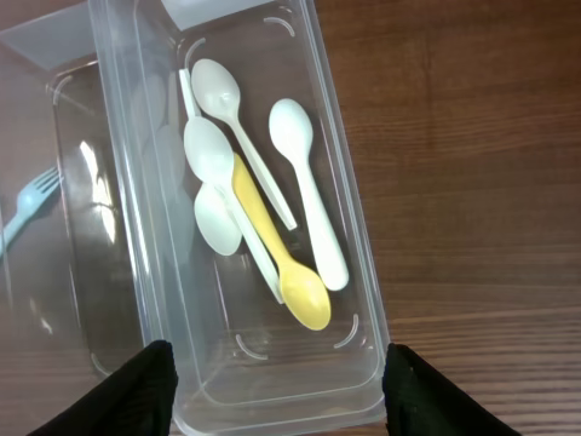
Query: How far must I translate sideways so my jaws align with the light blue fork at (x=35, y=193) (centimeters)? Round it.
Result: 23 centimeters to the left
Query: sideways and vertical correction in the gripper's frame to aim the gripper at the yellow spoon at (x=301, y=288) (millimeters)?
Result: 17 millimeters to the right, 101 millimeters down
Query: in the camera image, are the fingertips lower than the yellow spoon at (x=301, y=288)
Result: Yes
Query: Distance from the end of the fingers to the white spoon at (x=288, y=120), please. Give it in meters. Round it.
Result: Roughly 0.24 meters
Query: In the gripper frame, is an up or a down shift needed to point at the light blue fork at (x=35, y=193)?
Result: Down
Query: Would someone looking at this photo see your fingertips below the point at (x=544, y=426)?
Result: No
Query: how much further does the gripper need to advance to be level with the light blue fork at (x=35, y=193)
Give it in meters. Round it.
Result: Roughly 0.27 meters
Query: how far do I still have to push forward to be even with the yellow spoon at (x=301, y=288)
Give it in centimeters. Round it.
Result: Roughly 18 centimeters
